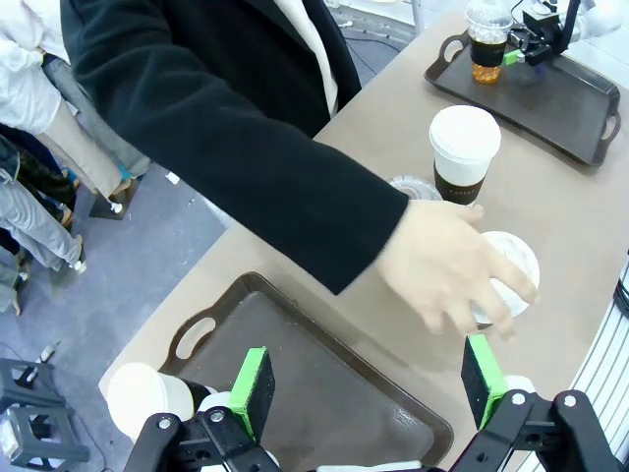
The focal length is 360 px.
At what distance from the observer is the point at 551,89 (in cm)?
57.5

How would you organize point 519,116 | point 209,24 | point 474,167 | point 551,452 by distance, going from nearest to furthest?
point 551,452 → point 474,167 → point 209,24 → point 519,116

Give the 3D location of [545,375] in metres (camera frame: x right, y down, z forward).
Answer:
(0.318, 0.183, 0.391)

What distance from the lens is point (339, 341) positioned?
1.531 feet

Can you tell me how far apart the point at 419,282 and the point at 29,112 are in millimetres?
1685

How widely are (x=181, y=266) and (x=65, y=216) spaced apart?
118.1 centimetres

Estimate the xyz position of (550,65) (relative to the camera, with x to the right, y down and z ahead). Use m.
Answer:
(0.531, -0.394, 0.603)

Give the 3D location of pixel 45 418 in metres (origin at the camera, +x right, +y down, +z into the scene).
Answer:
(-1.551, 1.025, 1.447)

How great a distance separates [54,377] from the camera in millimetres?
1588

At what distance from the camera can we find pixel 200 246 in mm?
1717

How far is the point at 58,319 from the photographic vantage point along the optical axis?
1.751m

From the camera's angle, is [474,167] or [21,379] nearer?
[474,167]

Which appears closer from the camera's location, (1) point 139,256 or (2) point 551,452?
(2) point 551,452

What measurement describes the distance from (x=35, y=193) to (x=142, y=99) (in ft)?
7.639

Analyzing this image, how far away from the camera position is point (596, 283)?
16.42 inches

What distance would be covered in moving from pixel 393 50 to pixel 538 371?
7.485ft

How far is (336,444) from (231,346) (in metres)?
0.215

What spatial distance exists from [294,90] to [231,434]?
599 millimetres

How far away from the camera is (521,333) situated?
42.5cm

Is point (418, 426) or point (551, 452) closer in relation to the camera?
point (551, 452)

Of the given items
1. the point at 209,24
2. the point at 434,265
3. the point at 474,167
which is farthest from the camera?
the point at 209,24

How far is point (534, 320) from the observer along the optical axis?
0.427 meters

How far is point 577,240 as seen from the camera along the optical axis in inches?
17.81
